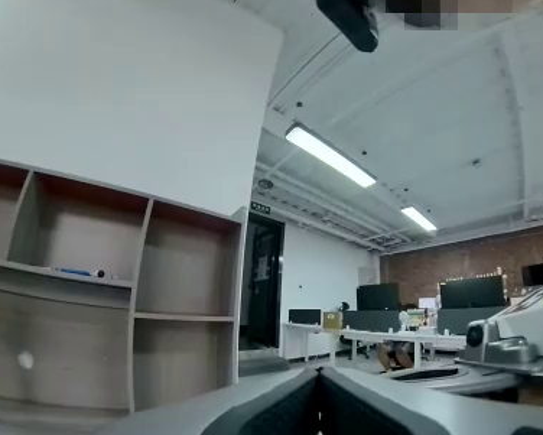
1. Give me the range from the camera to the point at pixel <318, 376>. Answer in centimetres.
Roughly 8.3 cm
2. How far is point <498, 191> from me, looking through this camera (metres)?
Roughly 2.518 m
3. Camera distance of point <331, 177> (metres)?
Roughly 3.120 m
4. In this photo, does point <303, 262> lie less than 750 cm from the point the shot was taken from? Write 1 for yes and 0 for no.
1
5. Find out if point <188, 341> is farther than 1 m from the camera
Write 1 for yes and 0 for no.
0
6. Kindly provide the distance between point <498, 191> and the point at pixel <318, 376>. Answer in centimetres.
Roughly 449.2 cm
